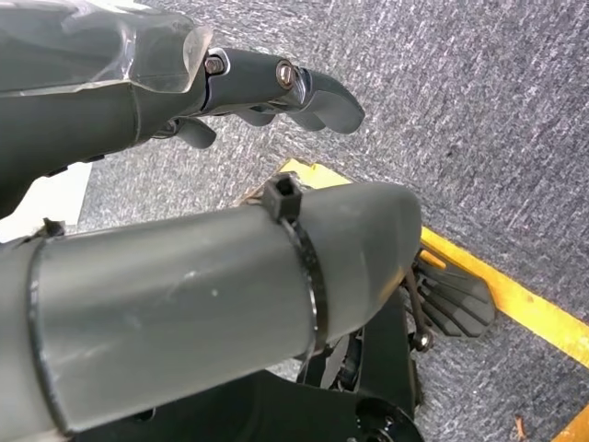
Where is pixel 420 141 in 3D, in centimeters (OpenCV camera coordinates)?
(20.4, -13.1, 66.8)

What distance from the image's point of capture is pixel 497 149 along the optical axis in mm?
608

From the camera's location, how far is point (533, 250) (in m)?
0.596

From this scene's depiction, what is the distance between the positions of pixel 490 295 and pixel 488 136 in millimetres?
238

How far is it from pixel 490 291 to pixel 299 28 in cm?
58.0

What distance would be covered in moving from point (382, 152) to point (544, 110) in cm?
23.5

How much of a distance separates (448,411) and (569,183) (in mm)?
411

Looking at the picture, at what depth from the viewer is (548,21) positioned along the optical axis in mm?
563

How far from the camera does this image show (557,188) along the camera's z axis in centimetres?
57.4

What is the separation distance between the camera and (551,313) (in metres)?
0.594

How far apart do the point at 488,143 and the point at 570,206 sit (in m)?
0.137

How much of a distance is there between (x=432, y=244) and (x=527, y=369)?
0.744 ft

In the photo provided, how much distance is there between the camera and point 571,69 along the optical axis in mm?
554

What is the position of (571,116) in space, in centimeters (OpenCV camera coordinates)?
(36.8, -14.0, 55.8)

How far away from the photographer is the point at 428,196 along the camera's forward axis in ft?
2.196

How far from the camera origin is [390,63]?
684mm

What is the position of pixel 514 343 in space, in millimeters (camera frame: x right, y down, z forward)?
(331, 185, 628)

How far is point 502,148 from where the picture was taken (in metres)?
0.605
